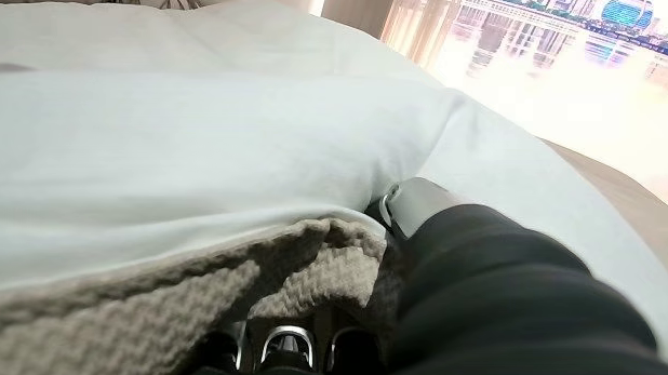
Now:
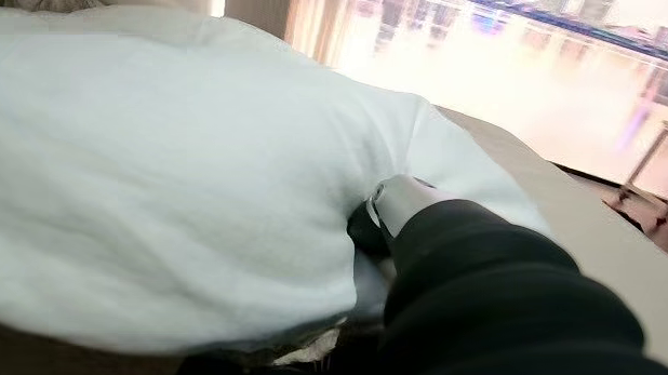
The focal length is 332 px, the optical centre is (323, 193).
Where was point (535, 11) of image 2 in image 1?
[664, 44]
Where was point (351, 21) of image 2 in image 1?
[445, 43]
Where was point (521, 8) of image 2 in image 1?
[647, 40]
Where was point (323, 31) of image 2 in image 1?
[413, 53]
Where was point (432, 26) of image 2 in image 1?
[536, 53]
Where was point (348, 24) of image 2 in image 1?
[441, 45]
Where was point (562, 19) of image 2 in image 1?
out of view
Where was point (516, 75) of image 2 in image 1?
[634, 113]
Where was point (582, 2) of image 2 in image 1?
out of view
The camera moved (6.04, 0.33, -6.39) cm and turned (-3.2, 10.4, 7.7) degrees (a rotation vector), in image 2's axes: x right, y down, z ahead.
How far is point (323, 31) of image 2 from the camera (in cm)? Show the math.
In image 1: (413, 53)
Lens distortion: small
Corrected for the turn = (413, 53) rotated by (3.2, -10.4, -7.7) degrees = (332, 28)
Shift in x = 332 - 323 = 9 px, too small to triangulate
Depth ≈ 273.8 cm
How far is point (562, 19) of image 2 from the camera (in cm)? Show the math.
In image 1: out of view, so can't triangulate
Depth ≈ 227.5 cm
